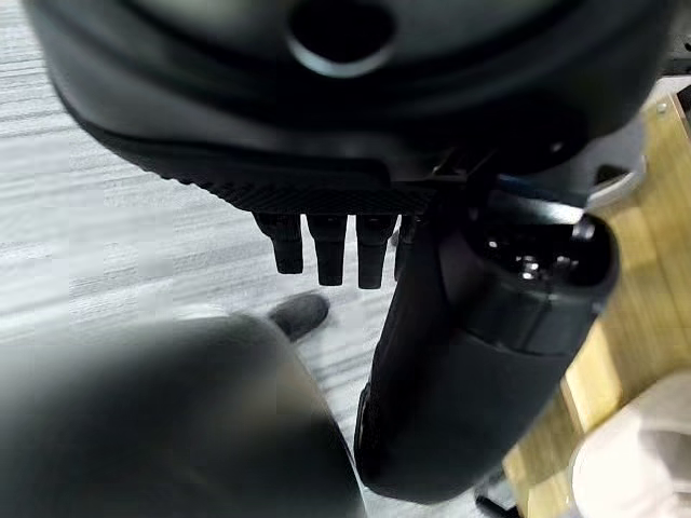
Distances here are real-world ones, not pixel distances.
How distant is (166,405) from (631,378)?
49.7cm

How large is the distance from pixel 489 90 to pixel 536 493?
603 mm

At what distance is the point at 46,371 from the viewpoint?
0.089 meters

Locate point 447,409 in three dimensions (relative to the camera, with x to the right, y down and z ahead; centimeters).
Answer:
(1.7, 2.8, 6.7)

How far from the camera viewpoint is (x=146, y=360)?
113 mm

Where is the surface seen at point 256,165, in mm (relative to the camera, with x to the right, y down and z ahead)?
(-18, -19, 57)

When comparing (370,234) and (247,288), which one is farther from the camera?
(247,288)

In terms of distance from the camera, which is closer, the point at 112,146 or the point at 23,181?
the point at 112,146

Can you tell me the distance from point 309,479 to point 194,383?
1.95 inches

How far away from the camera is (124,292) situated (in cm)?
49.8

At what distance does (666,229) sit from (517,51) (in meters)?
0.550

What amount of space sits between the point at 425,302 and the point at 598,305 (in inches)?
1.06

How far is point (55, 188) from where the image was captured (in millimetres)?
496

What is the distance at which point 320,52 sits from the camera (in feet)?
0.137

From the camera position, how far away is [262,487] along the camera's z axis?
0.094m

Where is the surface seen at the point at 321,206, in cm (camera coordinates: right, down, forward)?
(-1.0, -1.7, 8.4)

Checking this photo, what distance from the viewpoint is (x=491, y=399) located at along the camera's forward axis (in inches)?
2.43

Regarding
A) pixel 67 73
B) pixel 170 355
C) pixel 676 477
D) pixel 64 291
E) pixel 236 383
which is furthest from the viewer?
pixel 64 291

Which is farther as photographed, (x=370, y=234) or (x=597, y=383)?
(x=597, y=383)

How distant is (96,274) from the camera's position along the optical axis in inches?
19.36

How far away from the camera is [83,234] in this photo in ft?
1.627

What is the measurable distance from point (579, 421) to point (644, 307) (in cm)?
19.3

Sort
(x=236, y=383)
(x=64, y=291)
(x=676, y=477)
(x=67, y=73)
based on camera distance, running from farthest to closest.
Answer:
(x=64, y=291), (x=676, y=477), (x=236, y=383), (x=67, y=73)
